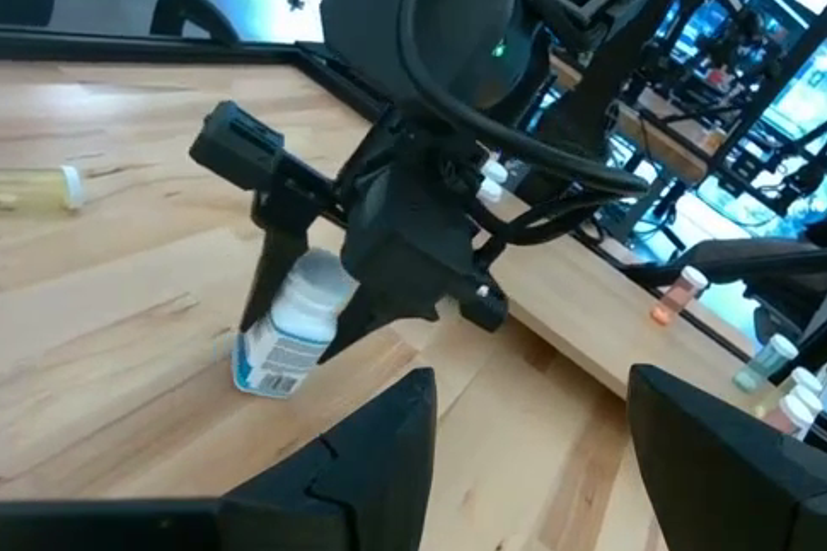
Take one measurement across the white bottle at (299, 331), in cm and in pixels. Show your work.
Actual size: about 3.8 cm
Opposite edges: (271, 309), (325, 351)
Size in the image = sqrt((325 - 271)^2 + (351 - 309)^2) = 68 px
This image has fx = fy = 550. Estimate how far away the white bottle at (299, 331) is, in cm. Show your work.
Depth = focal length * actual size / size in the image = 550 * 3.8 / 68 = 30.7 cm
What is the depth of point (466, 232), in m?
0.250
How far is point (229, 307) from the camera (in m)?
0.361
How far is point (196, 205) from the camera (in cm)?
41.9
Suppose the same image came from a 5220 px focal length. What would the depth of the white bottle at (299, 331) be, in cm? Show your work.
Depth = focal length * actual size / size in the image = 5220 * 3.8 / 68 = 291.7 cm
